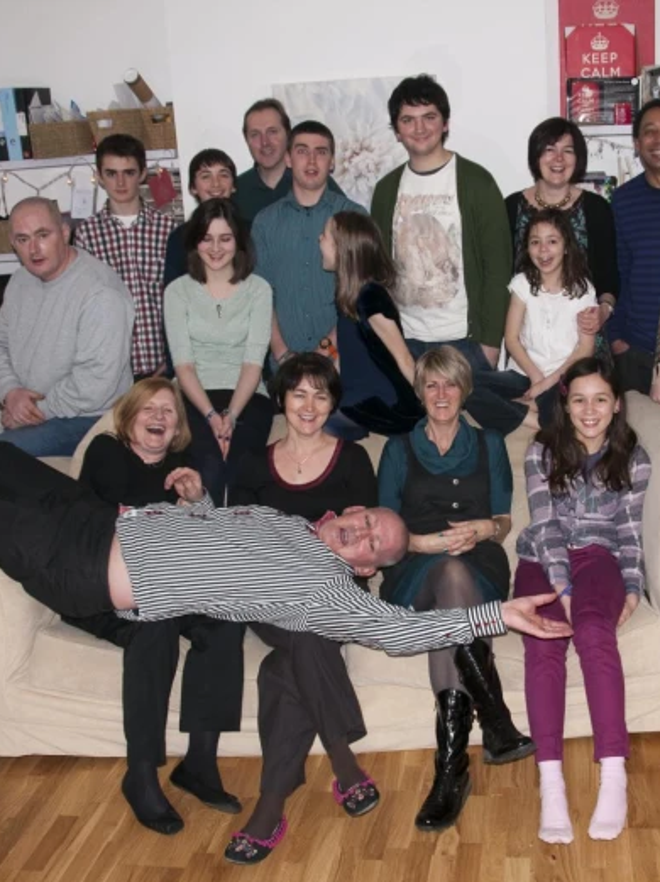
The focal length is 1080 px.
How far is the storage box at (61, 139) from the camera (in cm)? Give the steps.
Edge pixels: (30, 142), (93, 136)
True span ~ 28.5 cm
Span in pixels = sqrt((93 - 30)**2 + (142 - 136)**2) = 63 px
Distance from the camera = focal length * true span / span in pixels = 1080 * 28.5 / 63 = 488.6 cm
